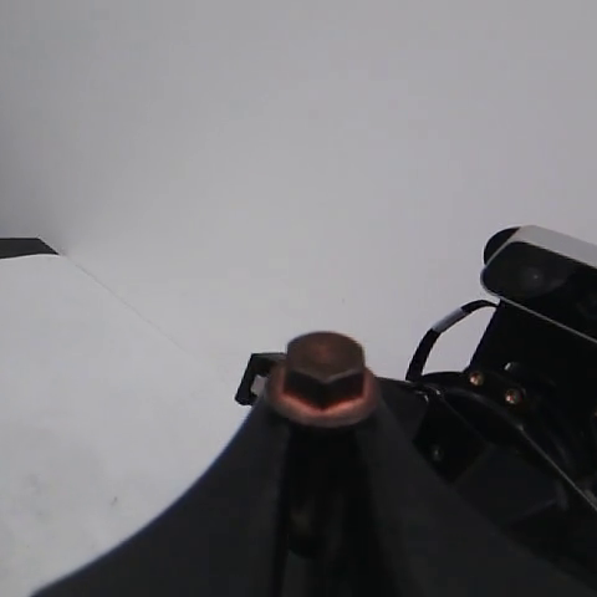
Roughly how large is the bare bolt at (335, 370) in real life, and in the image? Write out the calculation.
True size: about 1.3 cm
Endpoints: (285, 370), (365, 370)
Apparent size = 365 - 285 = 80 px
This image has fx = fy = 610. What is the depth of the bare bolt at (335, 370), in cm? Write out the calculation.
Depth = focal length * true size / apparent size = 610 * 1.3 / 80 = 9.9 cm
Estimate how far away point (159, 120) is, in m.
0.780
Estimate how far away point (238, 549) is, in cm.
6.7
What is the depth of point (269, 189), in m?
0.747
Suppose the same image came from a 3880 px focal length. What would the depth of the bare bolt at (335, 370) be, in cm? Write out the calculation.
Depth = focal length * true size / apparent size = 3880 * 1.3 / 80 = 63.0 cm
